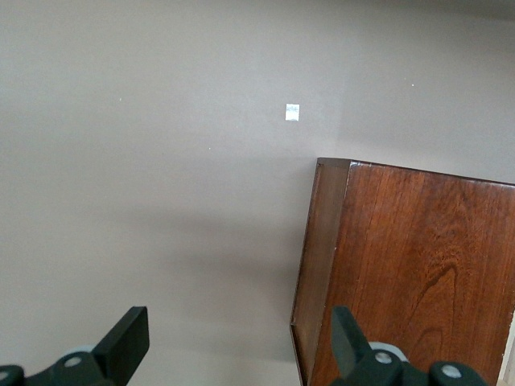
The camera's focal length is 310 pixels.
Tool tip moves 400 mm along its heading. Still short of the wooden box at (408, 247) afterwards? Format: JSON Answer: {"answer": false}
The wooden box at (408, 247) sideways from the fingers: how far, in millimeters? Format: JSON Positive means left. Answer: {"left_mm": -199}
